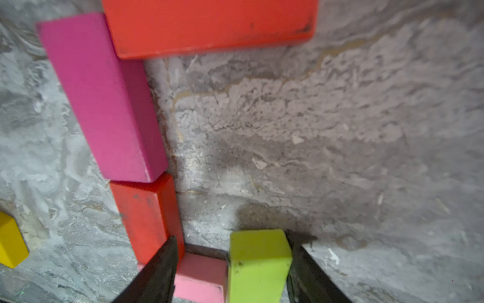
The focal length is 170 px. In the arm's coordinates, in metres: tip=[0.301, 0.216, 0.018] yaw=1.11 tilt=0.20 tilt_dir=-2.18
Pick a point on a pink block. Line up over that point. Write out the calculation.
Pink block: at (104, 84)
Spot straight below the gripper: (233, 246)
Offset right in the image ≈ -0.045 m
Offset up in the image ≈ 0.080 m
Image right, in the arm's axes = (cos(yaw), sin(yaw)) = (cos(1.11), sin(1.11)) = (0.445, 0.896)
Image up, in the arm's axes = (-sin(yaw), cos(yaw)) = (-0.896, 0.445)
Move = offset right × image right + offset up × image up = -0.045 × (0.445, 0.896) + 0.080 × (-0.896, 0.445) = (-0.092, -0.005) m
Target = tip + move = (0.301, 0.216) + (-0.092, -0.005) = (0.209, 0.211) m
Length of the move = √((-0.092)² + (-0.005)²) = 0.092 m
Lined up before the move (within 0.02 m)? 0.092 ≥ 0.02, so no
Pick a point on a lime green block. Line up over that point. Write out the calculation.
Lime green block: at (261, 256)
Spot straight below the gripper: (233, 246)
Offset right in the image ≈ 0.015 m
Offset up in the image ≈ 0.008 m, after correcting for the viewing angle (in raw pixels, the point is below the landing spot)
Image right, in the arm's axes = (cos(yaw), sin(yaw)) = (cos(1.11), sin(1.11)) = (0.445, 0.896)
Image up, in the arm's axes = (-sin(yaw), cos(yaw)) = (-0.896, 0.445)
Move = offset right × image right + offset up × image up = 0.015 × (0.445, 0.896) + 0.008 × (-0.896, 0.445) = (0.000, 0.017) m
Target = tip + move = (0.301, 0.216) + (0.000, 0.017) = (0.301, 0.233) m
Length of the move = √(0.000² + 0.017²) = 0.017 m
Lined up before the move (within 0.02 m)? 0.017 < 0.02, so yes
